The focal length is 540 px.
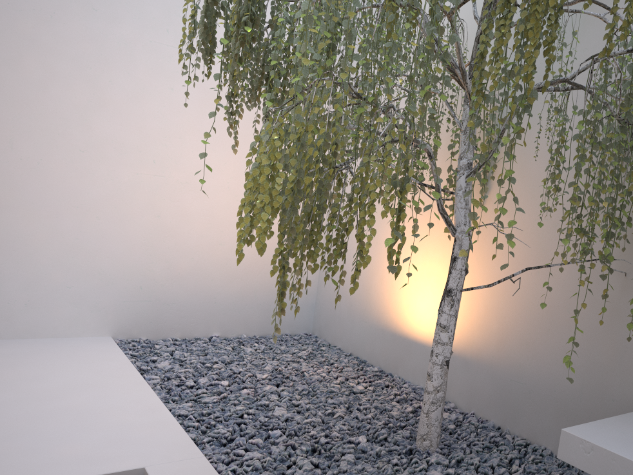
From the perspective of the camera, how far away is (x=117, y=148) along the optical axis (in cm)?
410

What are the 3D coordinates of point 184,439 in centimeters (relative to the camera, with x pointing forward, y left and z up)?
(245, 52, -85)

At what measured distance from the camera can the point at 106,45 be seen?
158 inches

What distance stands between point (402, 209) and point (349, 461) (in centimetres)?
129

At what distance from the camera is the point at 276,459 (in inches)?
92.5

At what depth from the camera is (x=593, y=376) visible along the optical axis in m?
2.27

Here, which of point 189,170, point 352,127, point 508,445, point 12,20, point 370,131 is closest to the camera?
point 370,131

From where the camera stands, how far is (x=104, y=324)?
4.16 m

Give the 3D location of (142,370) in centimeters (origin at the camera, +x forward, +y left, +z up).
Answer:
(353, 98, -79)

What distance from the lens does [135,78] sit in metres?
4.11

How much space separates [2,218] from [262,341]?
1764 mm

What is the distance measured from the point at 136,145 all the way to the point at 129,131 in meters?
0.10

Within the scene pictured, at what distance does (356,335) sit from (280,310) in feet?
8.36

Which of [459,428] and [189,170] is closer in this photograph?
[459,428]

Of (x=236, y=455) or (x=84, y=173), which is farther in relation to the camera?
(x=84, y=173)

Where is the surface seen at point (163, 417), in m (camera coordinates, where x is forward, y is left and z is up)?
(2.69, 0.66, -0.83)

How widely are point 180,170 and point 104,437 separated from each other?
2.22m

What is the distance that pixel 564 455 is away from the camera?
64.2 inches

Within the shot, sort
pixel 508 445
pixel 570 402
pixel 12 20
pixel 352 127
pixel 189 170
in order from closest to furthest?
pixel 352 127, pixel 570 402, pixel 508 445, pixel 12 20, pixel 189 170

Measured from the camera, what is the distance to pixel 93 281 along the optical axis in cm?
410

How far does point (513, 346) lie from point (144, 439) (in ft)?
5.76

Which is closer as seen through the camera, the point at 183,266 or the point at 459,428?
the point at 459,428

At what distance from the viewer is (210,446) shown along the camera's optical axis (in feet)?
8.11
